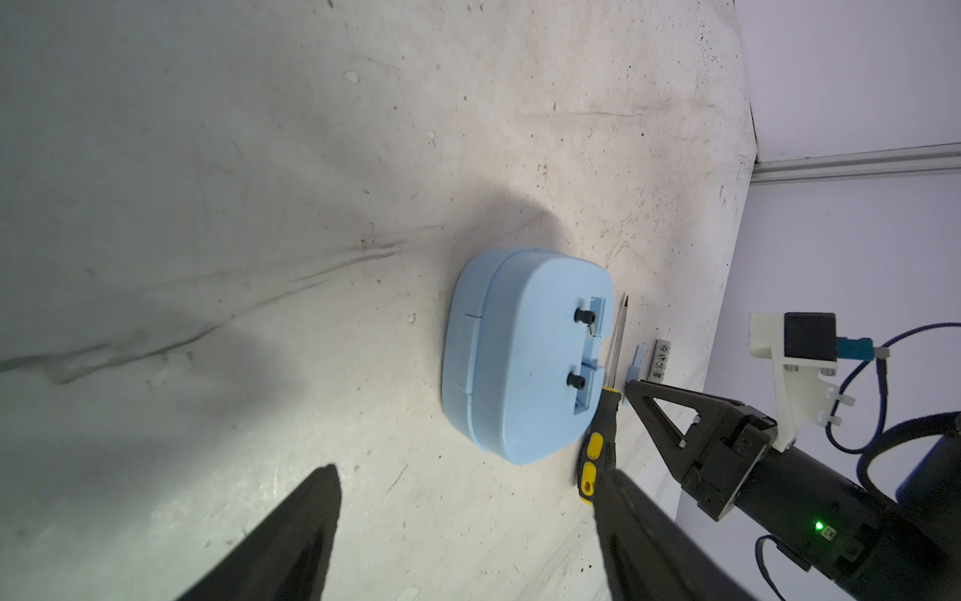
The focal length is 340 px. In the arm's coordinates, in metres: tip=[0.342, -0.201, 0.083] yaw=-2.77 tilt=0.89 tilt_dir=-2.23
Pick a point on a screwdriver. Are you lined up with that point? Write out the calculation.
Screwdriver: pixel (598, 447)
Where the gripper would land if lowered straight down: (368, 427)
Offset right in the image ≈ 0.185 m
Offset up in the image ≈ -0.069 m
Image right, in the arm's axes = (cos(yaw), sin(yaw)) = (cos(-2.77), sin(-2.77)) = (-0.932, -0.363)
Image up, in the arm's axes = (-sin(yaw), cos(yaw)) = (0.363, -0.932)
Move = offset right × image right + offset up × image up = 0.185 × (-0.932, -0.363) + (-0.069) × (0.363, -0.932) = (-0.197, -0.003) m
Goal = tip + move = (0.342, -0.201) + (-0.197, -0.003) = (0.145, -0.204) m
Distance to move = √((-0.197)² + (-0.003)²) = 0.197 m
Lined up (within 0.02 m)? 0.197 ≥ 0.02, so no
